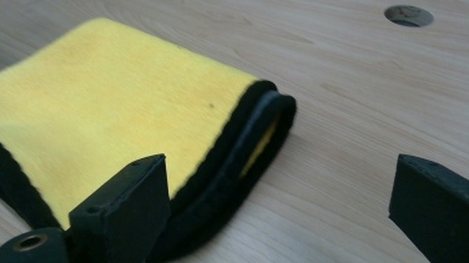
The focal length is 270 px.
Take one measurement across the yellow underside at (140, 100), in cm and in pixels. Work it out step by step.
True size: about 13.3 cm
Opposite edges: (23, 169), (212, 60)
Size in pixels = sqrt((212 - 23)^2 + (169 - 60)^2) = 218 px
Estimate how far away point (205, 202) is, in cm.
14.2
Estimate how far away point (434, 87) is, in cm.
21.7
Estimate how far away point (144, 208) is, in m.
0.079
